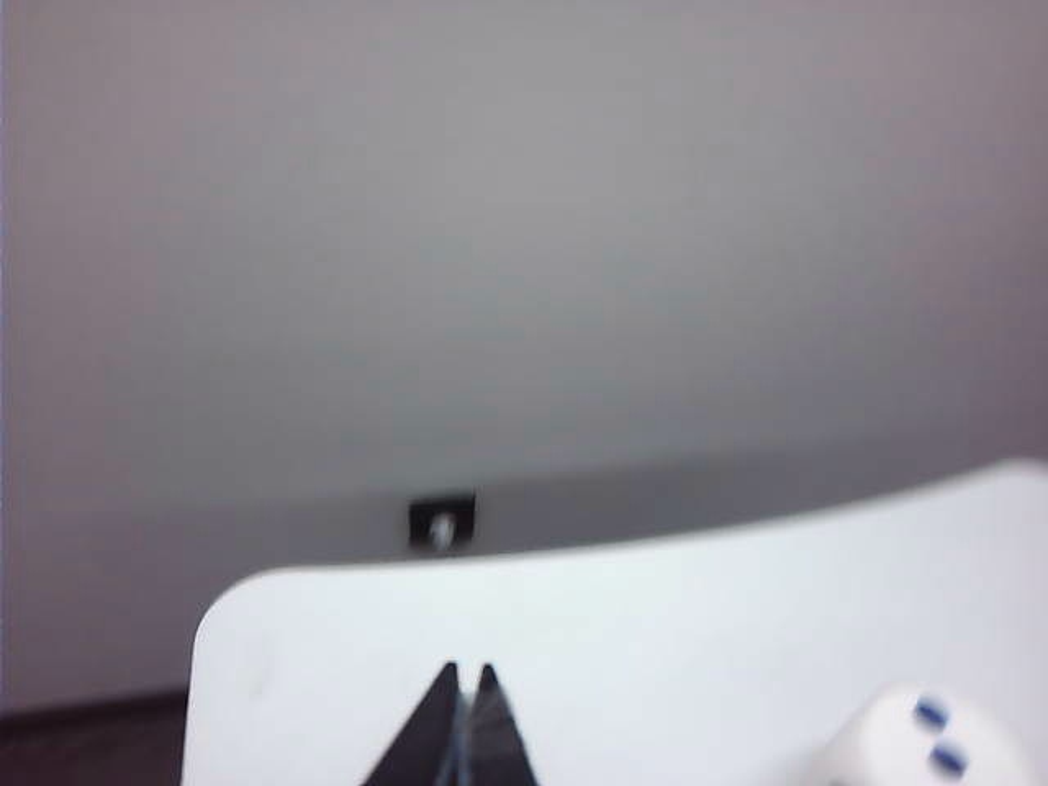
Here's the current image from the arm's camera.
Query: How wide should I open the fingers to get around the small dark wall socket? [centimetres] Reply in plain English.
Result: Width-wise, the small dark wall socket comes in at 8.3 cm.
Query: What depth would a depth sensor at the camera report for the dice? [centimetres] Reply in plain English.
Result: The dice lies at roughly 35.5 cm from the camera.
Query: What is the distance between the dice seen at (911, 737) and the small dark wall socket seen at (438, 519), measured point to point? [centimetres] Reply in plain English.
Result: The vector from the dice seen at (911, 737) to the small dark wall socket seen at (438, 519) has a length of 67.8 cm.
